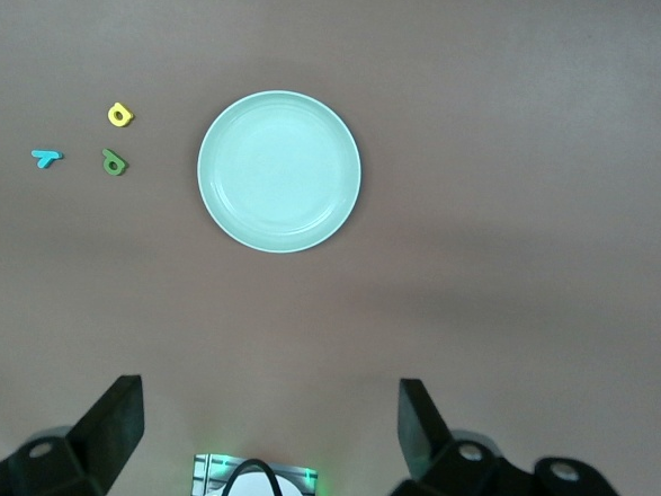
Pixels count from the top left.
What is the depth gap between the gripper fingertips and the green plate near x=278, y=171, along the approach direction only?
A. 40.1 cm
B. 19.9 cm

A

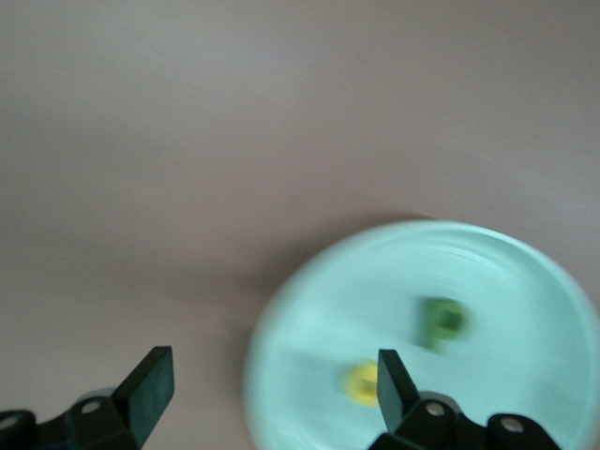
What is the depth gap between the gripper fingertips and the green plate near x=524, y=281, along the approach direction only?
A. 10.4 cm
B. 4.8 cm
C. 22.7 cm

B

